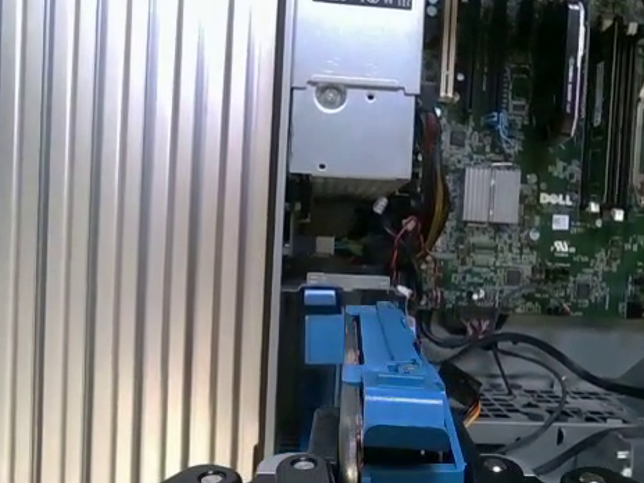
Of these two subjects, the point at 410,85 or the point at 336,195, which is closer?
the point at 410,85

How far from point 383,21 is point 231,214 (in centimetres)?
21.4

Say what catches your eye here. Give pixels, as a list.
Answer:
- blue bracket (387,372)

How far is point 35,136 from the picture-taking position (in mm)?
440

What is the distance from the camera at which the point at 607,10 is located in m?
0.42

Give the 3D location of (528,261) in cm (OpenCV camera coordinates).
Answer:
(16.2, 1.6, 42.5)

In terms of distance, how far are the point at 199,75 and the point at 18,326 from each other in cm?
24.4

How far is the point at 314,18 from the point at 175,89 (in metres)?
0.20

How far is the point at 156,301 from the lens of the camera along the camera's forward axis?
1.451ft

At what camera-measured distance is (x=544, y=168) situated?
42.3 centimetres

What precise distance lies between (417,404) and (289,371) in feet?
0.65

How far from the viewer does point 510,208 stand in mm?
416

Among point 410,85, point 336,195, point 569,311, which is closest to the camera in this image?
point 410,85

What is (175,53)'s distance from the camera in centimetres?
44.4

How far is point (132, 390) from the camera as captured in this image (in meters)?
0.44

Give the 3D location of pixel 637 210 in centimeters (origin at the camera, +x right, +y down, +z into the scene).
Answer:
(25.1, -2.5, 42.4)

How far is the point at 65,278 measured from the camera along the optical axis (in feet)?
1.44

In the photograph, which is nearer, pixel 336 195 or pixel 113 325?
pixel 336 195
